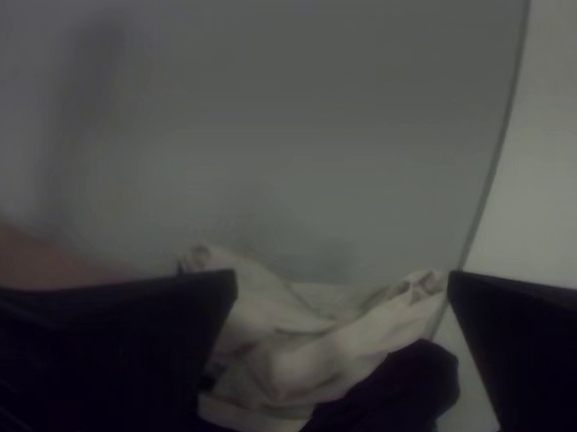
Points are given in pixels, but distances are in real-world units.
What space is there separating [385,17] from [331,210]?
45.0 cm

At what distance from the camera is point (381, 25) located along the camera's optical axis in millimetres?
642

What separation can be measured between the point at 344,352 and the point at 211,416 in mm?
128

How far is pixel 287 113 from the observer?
665mm

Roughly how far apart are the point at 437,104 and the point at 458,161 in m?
0.145

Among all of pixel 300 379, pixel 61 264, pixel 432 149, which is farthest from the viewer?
pixel 432 149

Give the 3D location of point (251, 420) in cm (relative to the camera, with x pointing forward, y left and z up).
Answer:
(22.5, 3.4, -15.6)

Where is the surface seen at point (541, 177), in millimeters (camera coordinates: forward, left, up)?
(743, -691, 98)

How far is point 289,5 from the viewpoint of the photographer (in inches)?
24.39

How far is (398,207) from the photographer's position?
2.374 ft

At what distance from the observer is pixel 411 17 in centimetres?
64.1

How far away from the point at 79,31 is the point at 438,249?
0.996 m

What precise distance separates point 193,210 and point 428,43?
25.10 inches

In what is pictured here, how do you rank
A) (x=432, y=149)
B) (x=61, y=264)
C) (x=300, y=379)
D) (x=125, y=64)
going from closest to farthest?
(x=300, y=379), (x=61, y=264), (x=125, y=64), (x=432, y=149)

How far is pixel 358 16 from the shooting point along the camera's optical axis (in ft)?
2.082

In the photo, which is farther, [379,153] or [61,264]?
[379,153]

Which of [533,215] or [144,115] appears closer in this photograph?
[144,115]

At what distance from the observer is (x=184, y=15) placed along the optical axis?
60.4cm

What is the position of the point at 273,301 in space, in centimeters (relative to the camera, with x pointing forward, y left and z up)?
(32.2, 1.6, -8.2)

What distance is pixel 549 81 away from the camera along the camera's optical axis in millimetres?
694

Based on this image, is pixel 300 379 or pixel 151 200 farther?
pixel 151 200

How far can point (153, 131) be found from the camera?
648 millimetres

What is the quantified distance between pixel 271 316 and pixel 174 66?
55.8cm
